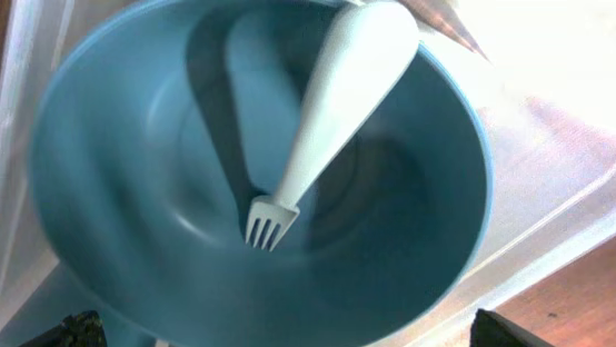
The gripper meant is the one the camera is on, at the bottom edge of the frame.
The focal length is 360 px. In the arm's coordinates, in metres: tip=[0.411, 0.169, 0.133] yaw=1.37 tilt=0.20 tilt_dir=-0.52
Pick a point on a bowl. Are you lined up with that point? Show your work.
Bowl: pixel (149, 190)
Going straight down, the gripper lands at: (290, 187)
Offset right in the image ≈ -0.076 m
Offset up in the image ≈ -0.025 m
Image right, in the arm's axes = (cos(yaw), sin(yaw)) = (cos(1.37), sin(1.37)) = (0.199, 0.980)
Image up, in the arm's axes = (-sin(yaw), cos(yaw)) = (-0.980, 0.199)
Move = offset right * image right + offset up * image up = -0.076 * (0.199, 0.980) + (-0.025) * (-0.980, 0.199) = (0.009, -0.079) m
New position = tip + move = (0.411, 0.169) + (0.009, -0.079) = (0.420, 0.090) m
Length of the move = sqrt(0.009^2 + (-0.079)^2) = 0.080 m
Lined up (within 0.02 m)? 0.080 >= 0.02, so no
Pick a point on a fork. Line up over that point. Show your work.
Fork: pixel (315, 122)
Going straight down, the gripper lands at: (290, 187)
Offset right in the image ≈ 0.008 m
Offset up in the image ≈ 0.036 m
Image right, in the arm's axes = (cos(yaw), sin(yaw)) = (cos(1.37), sin(1.37)) = (0.199, 0.980)
Image up, in the arm's axes = (-sin(yaw), cos(yaw)) = (-0.980, 0.199)
Move = offset right * image right + offset up * image up = 0.008 * (0.199, 0.980) + 0.036 * (-0.980, 0.199) = (-0.034, 0.015) m
New position = tip + move = (0.411, 0.169) + (-0.034, 0.015) = (0.377, 0.184) m
Length of the move = sqrt((-0.034)^2 + 0.015^2) = 0.037 m
Already lined up (within 0.02 m)? 0.037 >= 0.02, so no
